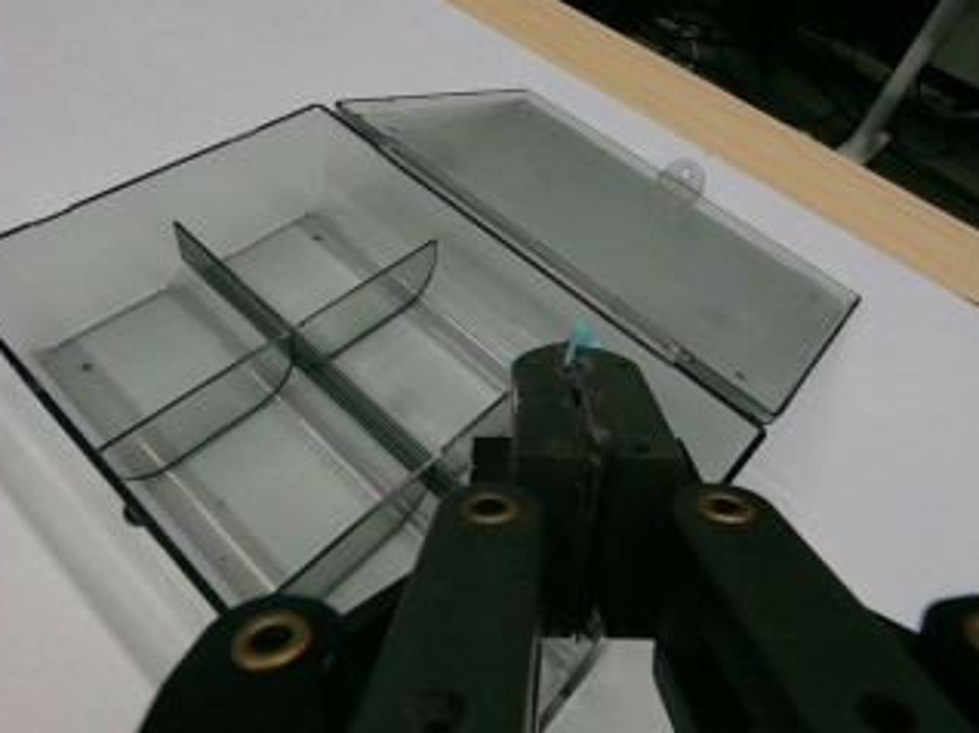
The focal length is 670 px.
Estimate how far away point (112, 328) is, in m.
0.215
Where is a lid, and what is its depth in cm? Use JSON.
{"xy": [718, 300], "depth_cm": 26.5}
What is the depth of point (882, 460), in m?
0.230
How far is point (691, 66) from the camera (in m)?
1.580
